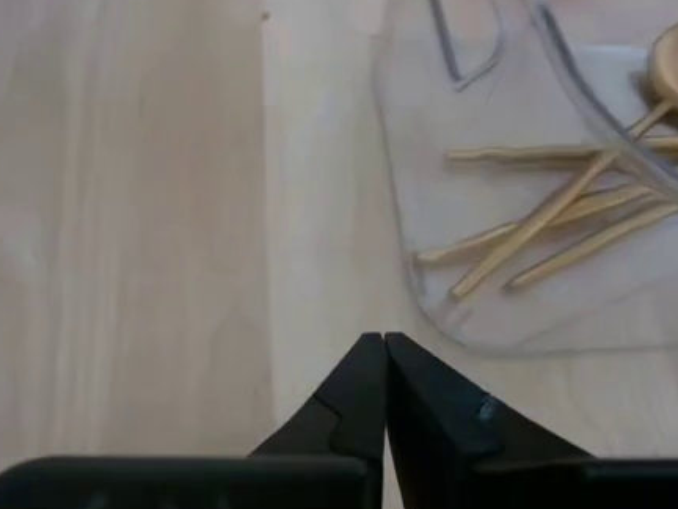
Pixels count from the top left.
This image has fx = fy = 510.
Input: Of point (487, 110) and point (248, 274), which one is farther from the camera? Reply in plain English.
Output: Point (487, 110) is farther.
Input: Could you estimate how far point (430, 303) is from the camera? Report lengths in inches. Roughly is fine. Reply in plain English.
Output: It's about 7 inches away.
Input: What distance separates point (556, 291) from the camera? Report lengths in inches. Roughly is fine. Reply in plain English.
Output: The camera is 7 inches from point (556, 291).
